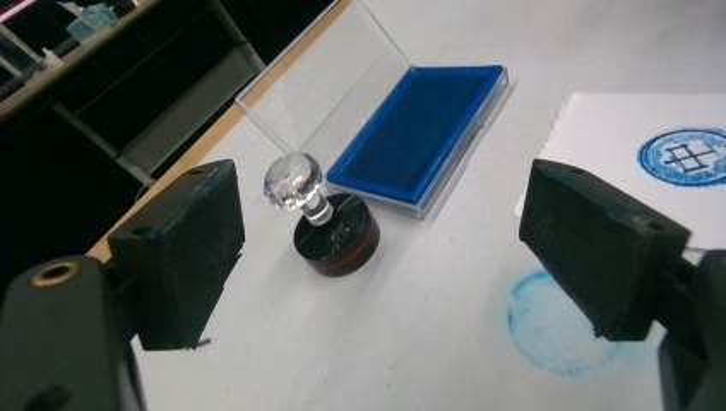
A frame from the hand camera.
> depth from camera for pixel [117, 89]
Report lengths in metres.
roughly 1.485m
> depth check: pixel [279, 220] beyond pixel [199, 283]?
yes
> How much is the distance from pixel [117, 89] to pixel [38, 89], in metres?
roughly 0.580m
